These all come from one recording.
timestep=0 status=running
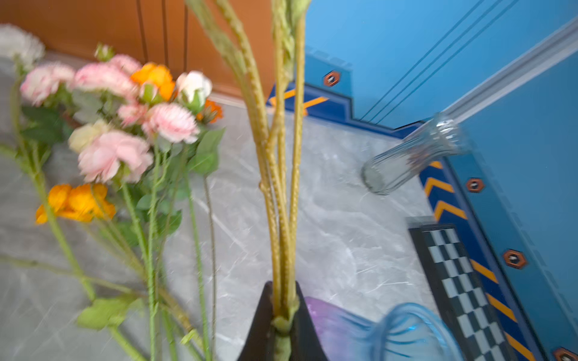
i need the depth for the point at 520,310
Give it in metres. Close to 0.509 meters.
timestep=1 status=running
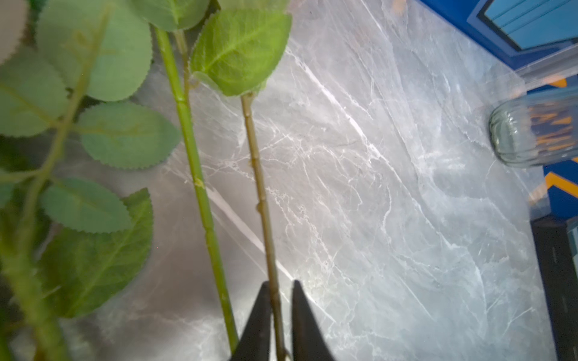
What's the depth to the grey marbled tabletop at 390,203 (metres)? It's about 0.190 meters away.
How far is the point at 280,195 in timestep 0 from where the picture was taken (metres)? It's roughly 0.073 meters from the lens.
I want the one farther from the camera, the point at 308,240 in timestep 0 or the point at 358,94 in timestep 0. the point at 358,94 in timestep 0
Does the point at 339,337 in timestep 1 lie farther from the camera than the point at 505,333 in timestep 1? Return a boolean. false
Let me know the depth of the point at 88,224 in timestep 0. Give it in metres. 0.291 meters from the camera.
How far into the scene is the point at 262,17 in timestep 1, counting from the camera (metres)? Roughly 0.090 meters from the viewpoint.
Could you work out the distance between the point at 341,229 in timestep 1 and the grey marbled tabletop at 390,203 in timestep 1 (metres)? Just about 0.066 meters.
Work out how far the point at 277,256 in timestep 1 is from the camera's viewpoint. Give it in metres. Estimated at 0.131 meters.
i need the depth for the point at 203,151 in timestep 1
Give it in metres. The camera is 0.118 meters from the point at 203,151 in timestep 1.
